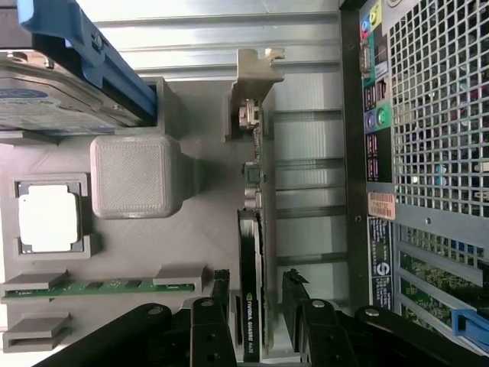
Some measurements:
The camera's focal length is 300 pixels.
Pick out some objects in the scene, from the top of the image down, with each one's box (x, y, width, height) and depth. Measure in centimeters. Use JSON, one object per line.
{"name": "hard drive", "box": [0, 0, 156, 135], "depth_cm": 10.5}
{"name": "gray plastic block", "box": [114, 76, 73, 64], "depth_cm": 21.6}
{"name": "gray plastic block", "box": [0, 131, 57, 14], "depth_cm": 20.3}
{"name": "gray plastic block", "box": [90, 134, 103, 85], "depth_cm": 10.0}
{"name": "gray plastic block", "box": [10, 173, 79, 24], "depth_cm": 22.5}
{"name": "gray plastic block", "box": [14, 234, 86, 27], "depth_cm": 22.9}
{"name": "gray plastic block", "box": [153, 265, 53, 29], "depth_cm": 23.0}
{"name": "gray plastic block", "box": [2, 270, 65, 21], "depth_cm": 21.9}
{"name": "green RAM stick", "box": [3, 279, 192, 21], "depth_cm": 22.3}
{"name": "gray plastic block", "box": [3, 312, 67, 40], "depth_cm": 21.8}

